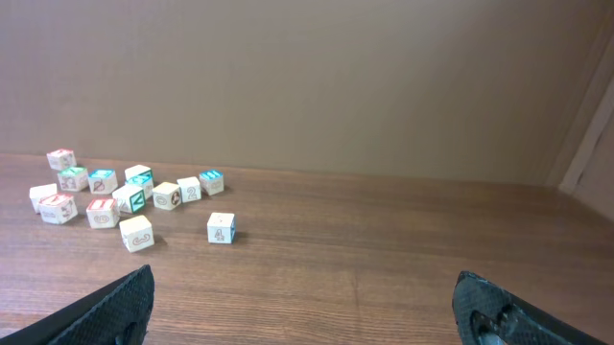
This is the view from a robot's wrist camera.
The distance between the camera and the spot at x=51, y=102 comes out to 23 inches.
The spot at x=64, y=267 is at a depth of 14 inches.
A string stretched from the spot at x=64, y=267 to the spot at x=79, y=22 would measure 17 inches.
